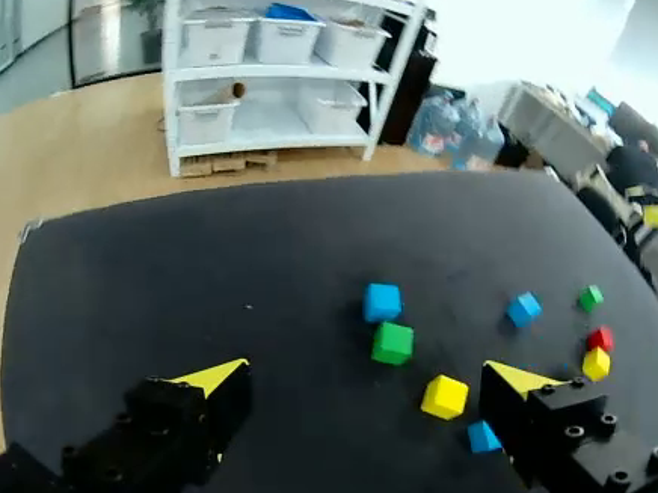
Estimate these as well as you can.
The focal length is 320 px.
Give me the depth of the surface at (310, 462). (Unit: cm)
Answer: roughly 22.2 cm
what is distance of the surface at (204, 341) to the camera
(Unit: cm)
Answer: roughly 27.7 cm
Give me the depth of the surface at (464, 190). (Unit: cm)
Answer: roughly 54.2 cm
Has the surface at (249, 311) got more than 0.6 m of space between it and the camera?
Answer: no
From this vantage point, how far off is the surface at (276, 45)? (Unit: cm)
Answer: roughly 120.2 cm
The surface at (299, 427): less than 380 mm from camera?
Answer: yes
